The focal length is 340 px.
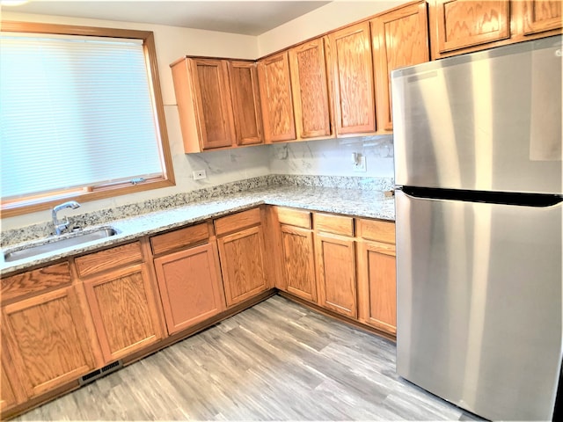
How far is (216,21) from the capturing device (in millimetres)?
2754

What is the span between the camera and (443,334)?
1.64m

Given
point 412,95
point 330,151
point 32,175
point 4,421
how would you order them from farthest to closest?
point 330,151
point 32,175
point 4,421
point 412,95

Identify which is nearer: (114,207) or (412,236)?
(412,236)

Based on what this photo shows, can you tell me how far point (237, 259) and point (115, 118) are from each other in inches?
56.6

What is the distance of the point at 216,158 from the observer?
315cm

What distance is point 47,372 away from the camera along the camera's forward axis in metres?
1.94

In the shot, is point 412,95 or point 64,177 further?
point 64,177

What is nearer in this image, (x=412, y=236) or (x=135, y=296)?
(x=412, y=236)

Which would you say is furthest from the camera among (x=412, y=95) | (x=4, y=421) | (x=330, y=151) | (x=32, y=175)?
(x=330, y=151)

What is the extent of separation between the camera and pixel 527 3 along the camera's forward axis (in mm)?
1474

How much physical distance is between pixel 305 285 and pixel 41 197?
2.00 meters

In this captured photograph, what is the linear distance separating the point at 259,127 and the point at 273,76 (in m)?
0.44

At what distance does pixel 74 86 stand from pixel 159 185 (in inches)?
35.6

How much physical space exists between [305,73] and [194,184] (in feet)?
4.36

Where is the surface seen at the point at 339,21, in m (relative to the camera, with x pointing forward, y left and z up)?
(2.58, -0.44, 1.44)

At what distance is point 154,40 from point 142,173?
1.06 metres

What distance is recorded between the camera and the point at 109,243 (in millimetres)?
2043

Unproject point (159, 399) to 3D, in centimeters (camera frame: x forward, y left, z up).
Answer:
(195, 70, -108)

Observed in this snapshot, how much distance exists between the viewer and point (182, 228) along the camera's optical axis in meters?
2.36

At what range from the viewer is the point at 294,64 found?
2.64 metres

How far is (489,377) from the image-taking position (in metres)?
1.53

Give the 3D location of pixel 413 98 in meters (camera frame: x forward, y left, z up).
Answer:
(1.54, -0.59, 0.51)
